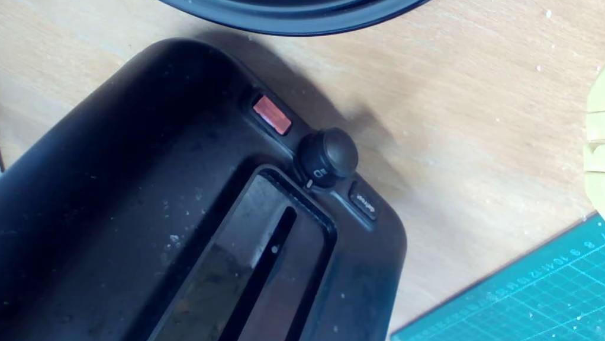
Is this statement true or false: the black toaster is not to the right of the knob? true
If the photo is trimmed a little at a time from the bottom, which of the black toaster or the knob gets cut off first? the black toaster
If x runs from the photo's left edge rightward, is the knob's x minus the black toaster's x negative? no
